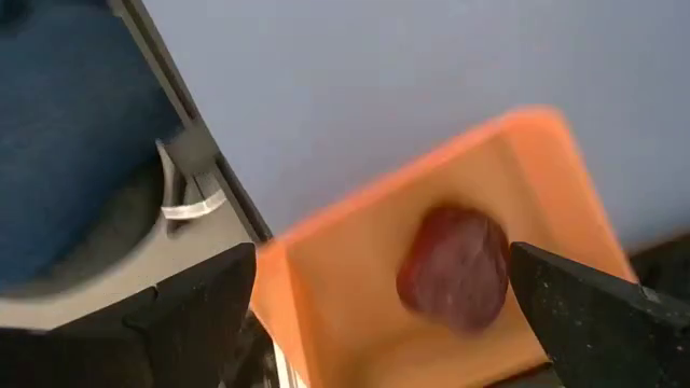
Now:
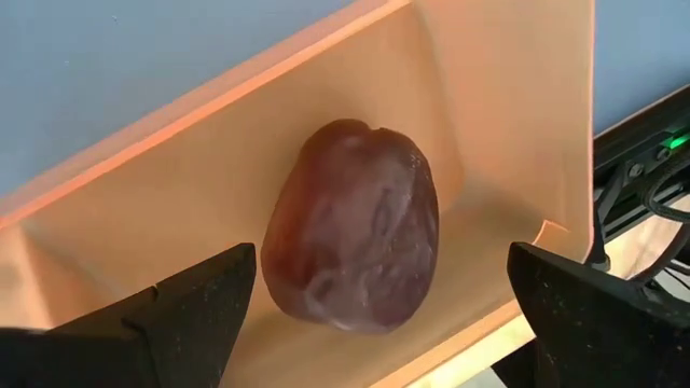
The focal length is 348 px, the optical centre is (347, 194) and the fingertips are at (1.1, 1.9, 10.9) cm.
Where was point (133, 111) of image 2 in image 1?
[338, 192]
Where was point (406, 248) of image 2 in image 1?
[480, 272]
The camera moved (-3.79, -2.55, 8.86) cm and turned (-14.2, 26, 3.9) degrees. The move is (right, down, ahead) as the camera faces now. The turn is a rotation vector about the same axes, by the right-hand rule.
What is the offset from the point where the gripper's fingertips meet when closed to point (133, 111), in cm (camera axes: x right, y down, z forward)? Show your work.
In image 1: (338, 192)
Lens distortion: small, but the parallax is too slight for a reliable depth
Depth ≈ 14.5 cm
Right of the camera = (x − centre x) × depth ÷ focal length = (133 − 347) × 14.5 ÷ 348 = -8.9 cm
Down from the camera = (y − centre y) × depth ÷ focal length = (111 − 194) × 14.5 ÷ 348 = -3.5 cm
Offset = (right, down, depth) − fingertips = (-8.9, -3.5, 14.5) − (1.1, 1.9, 10.9) = (-10.0, -5.4, 3.6) cm
Would the fingertips close on that exact spot? no
